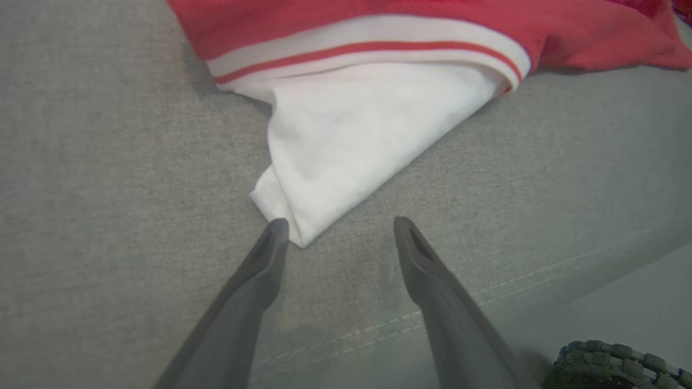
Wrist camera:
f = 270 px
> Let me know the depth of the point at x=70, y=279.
The point at x=70, y=279 is at a depth of 8.5 cm.
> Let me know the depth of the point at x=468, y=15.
The point at x=468, y=15 is at a depth of 10.6 cm.
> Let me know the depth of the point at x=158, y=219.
The point at x=158, y=219 is at a depth of 9.4 cm.
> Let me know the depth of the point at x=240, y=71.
The point at x=240, y=71 is at a depth of 10.5 cm.
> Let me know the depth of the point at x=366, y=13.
The point at x=366, y=13 is at a depth of 10.5 cm.
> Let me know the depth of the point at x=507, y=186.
The point at x=507, y=186 is at a depth of 14.3 cm.
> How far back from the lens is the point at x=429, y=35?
The range from the camera to the point at x=429, y=35 is 10.7 cm.
